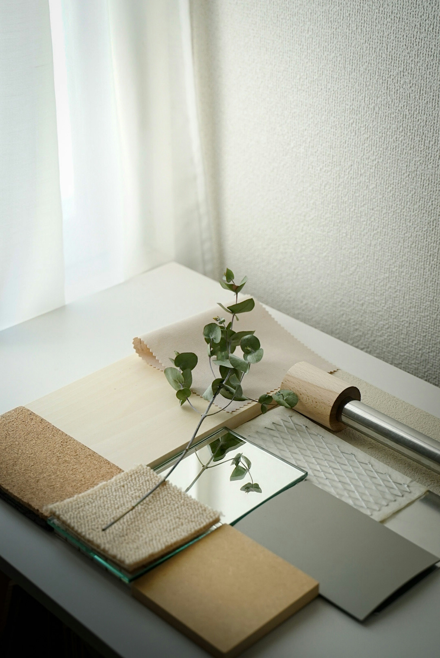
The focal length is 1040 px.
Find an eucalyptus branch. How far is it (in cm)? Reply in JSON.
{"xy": [220, 384], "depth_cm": 94.5}
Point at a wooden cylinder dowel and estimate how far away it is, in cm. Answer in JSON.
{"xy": [318, 393], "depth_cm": 95.3}
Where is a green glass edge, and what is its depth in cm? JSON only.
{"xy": [186, 545], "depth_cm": 81.4}
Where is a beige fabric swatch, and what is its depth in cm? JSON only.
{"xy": [257, 372], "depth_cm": 103.1}
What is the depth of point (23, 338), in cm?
112.7
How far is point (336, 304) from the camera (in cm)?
123.2
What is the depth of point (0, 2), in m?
1.026
